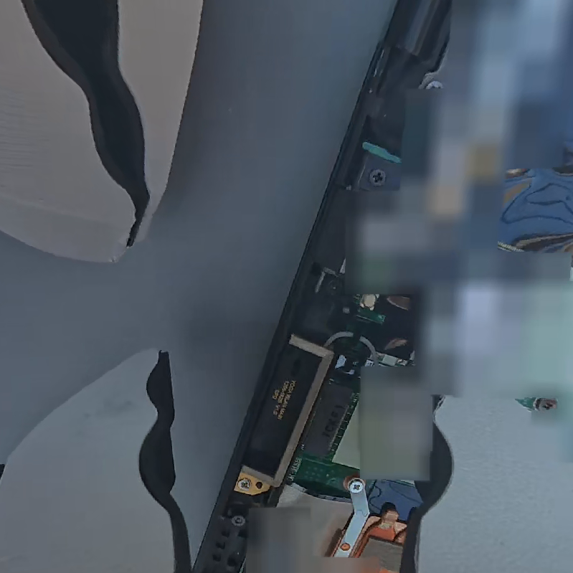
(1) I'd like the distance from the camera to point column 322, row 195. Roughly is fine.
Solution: 15cm
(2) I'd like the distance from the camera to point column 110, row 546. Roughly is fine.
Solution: 7cm
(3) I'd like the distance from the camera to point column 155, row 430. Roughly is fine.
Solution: 10cm
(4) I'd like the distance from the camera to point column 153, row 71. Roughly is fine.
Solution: 10cm
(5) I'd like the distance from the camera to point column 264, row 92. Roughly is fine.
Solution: 14cm
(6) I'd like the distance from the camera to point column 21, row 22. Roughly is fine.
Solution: 8cm
